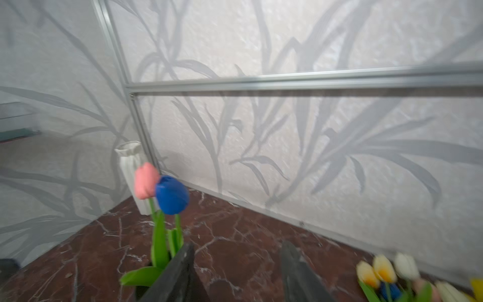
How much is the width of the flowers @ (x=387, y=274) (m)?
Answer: 0.03m
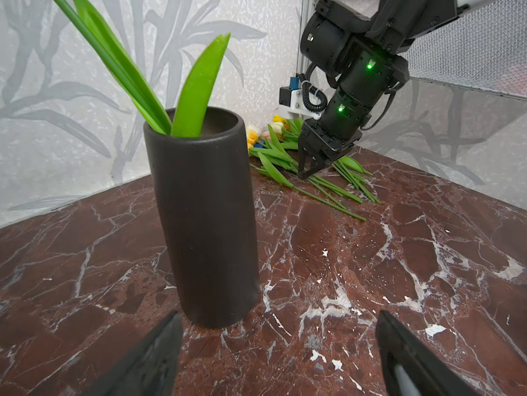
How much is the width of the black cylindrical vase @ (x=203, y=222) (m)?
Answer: 0.08m
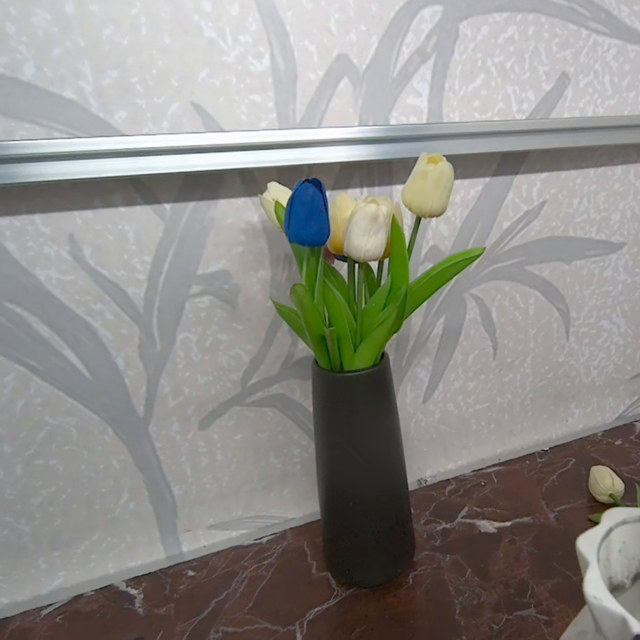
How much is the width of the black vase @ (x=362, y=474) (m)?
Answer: 0.09m
